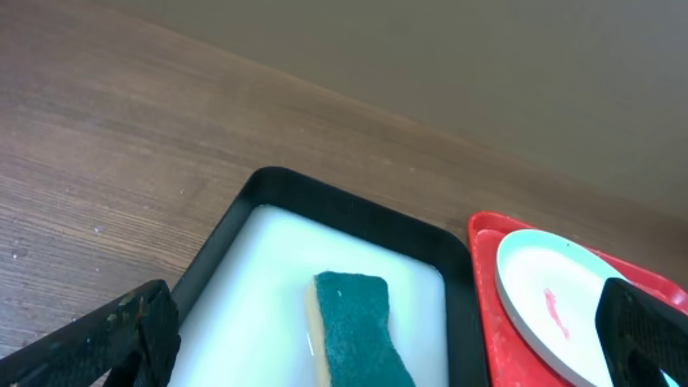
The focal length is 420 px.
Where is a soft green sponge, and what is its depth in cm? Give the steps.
Pixel: (348, 301)
Edges: (310, 339), (387, 325)
Size in pixels = sqrt((387 - 310)^2 + (339 - 325)^2) = 78 px
Physical size ≈ 3.7 cm
Depth = focal length * physical size / size in pixels = 420 * 3.7 / 78 = 19.9 cm
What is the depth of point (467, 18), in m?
0.565
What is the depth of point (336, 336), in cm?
18.8
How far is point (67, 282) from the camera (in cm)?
23.7
